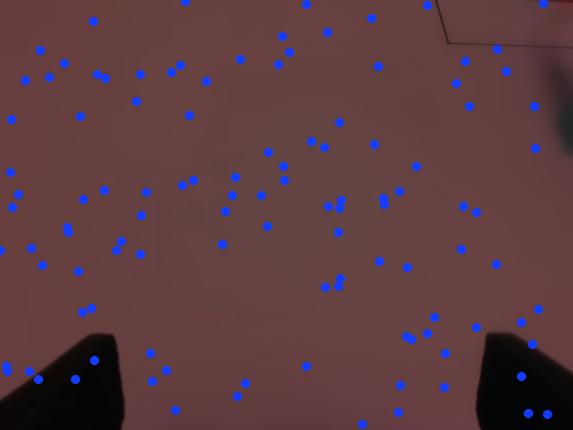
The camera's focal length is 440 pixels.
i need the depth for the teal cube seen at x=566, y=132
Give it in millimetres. That's 418 mm.
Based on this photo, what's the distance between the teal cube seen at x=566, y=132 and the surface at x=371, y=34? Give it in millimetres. roughly 217 mm
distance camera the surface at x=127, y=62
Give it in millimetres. I'd say 445 mm.
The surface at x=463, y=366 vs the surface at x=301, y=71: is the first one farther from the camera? no
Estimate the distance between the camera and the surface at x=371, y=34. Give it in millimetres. 487 mm, roughly.
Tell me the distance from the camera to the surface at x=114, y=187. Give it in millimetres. The camera is 368 mm from the surface at x=114, y=187.
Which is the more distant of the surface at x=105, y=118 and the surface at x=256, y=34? The surface at x=256, y=34 sits farther back.
